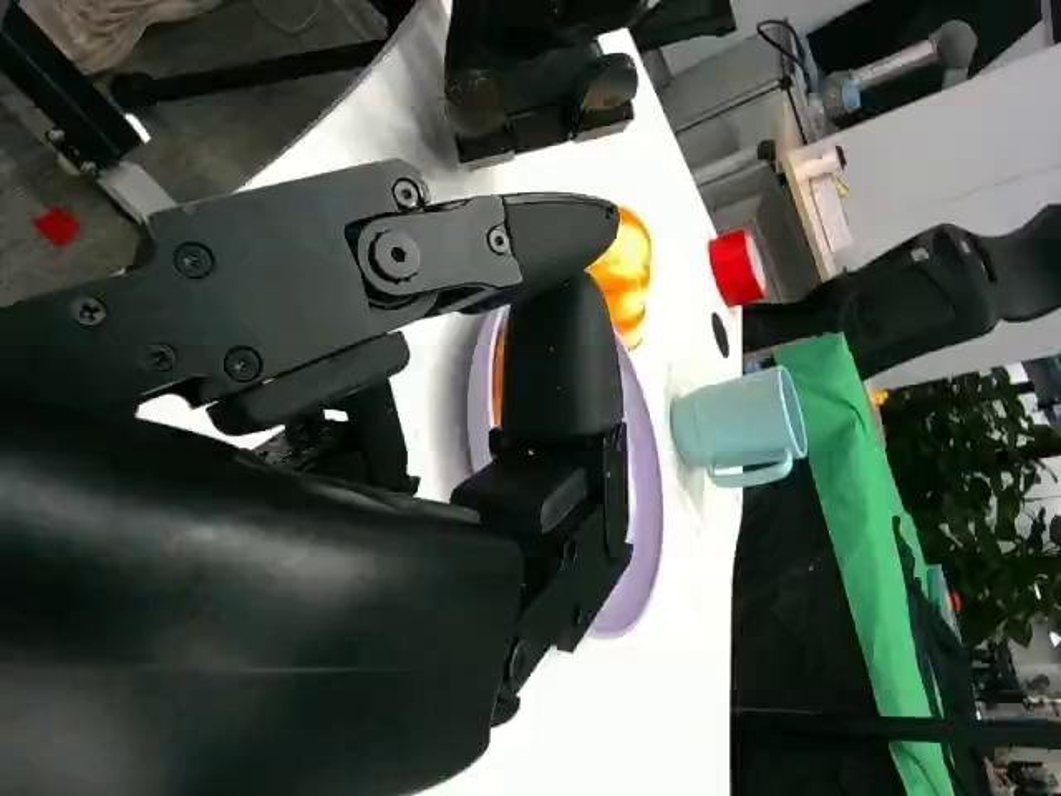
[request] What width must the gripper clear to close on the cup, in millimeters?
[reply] 114 mm
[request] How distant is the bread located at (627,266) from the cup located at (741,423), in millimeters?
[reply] 174 mm
